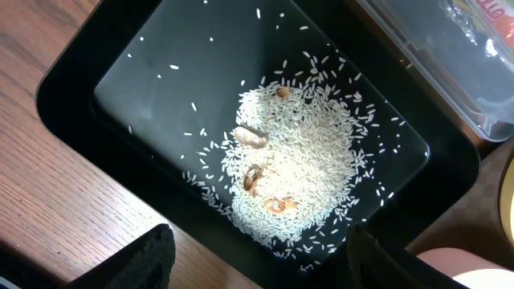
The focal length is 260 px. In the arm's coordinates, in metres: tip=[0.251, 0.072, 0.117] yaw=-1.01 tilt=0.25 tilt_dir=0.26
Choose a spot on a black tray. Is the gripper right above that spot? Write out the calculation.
Black tray: at (429, 172)
Going straight down, the gripper lands at: (246, 153)
Gap right in the image ~ 0.158 m
Gap up in the image ~ -0.017 m
Image right, in the arm's axes = (cos(yaw), sin(yaw)) = (cos(-1.01), sin(-1.01)) = (0.532, -0.847)
Image up, in the arm's axes = (-sin(yaw), cos(yaw)) = (0.847, 0.532)
Move = gap right * image right + gap up * image up = 0.158 * (0.532, -0.847) + (-0.017) * (0.847, 0.532) = (0.070, -0.143) m
Target = tip + move = (0.251, 0.072) + (0.070, -0.143) = (0.321, -0.071) m
Distance to move = sqrt(0.070**2 + (-0.143)**2) = 0.159 m
Lined up (within 0.02 m)? 0.159 >= 0.02, so no
